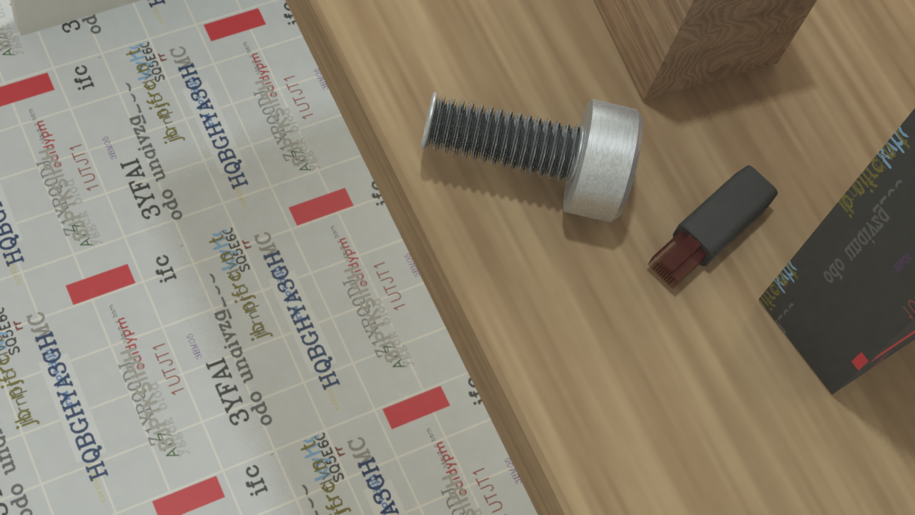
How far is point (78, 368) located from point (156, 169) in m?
0.206

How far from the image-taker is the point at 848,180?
0.533 meters

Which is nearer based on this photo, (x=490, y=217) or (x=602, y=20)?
(x=490, y=217)

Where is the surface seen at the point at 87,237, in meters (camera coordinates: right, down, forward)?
(-0.334, -0.018, 1.374)

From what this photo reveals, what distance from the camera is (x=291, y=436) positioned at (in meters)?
1.324

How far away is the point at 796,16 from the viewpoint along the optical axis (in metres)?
0.518

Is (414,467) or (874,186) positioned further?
(414,467)

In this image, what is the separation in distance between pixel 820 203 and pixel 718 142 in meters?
0.041

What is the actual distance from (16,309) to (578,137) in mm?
950

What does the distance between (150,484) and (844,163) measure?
0.880m

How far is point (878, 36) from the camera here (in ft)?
1.841

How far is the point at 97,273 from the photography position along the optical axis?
136.1 centimetres

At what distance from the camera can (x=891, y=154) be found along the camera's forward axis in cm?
41.1

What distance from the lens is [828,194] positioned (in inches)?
20.83

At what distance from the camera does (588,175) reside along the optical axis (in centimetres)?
48.1

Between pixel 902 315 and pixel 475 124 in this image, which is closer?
pixel 902 315

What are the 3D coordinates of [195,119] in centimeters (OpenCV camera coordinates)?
(-24.8, -13.1, 144.0)
